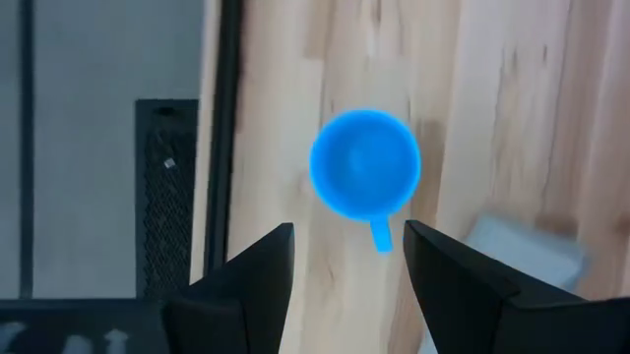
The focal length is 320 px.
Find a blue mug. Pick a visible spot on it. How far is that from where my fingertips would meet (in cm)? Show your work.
Where the fingertips would meet: at (347, 236), depth: about 11.0 cm
Blue mug: at (365, 164), depth: about 33.7 cm
Forward = object depth - fingertip depth = 33.7 - 11.0 = 22.7 cm
Right of the fingertips: about 4.0 cm
Down from the fingertips: about -3.6 cm
Total distance = sqrt(forward^2 + right^2 + down^2) = sqrt(22.7^2 + 4.0^2 + (-3.6)^2) = 23.3 cm
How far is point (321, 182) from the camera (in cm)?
26.3
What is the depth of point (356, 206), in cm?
26.0
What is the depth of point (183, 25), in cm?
127.1
